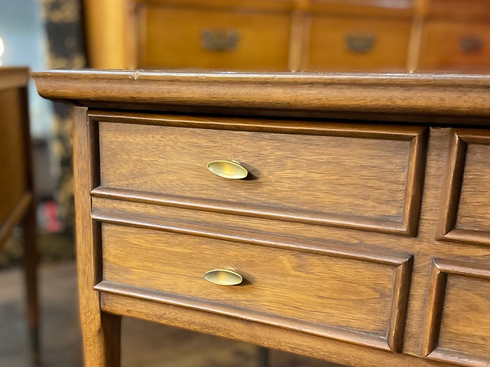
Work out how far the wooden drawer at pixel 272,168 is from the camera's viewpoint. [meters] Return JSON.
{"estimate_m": 0.683}
